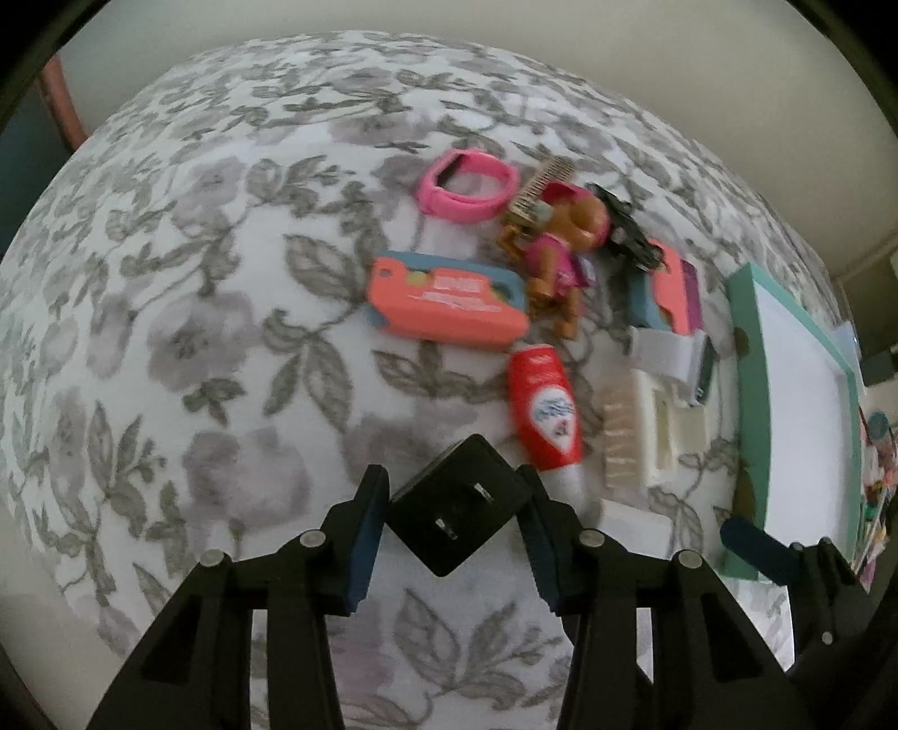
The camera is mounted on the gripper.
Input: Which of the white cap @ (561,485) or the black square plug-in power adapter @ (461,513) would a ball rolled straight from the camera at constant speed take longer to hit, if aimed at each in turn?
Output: the white cap
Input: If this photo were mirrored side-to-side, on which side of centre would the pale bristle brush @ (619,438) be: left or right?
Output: left
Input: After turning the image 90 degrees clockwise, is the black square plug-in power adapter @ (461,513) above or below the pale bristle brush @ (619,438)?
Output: above
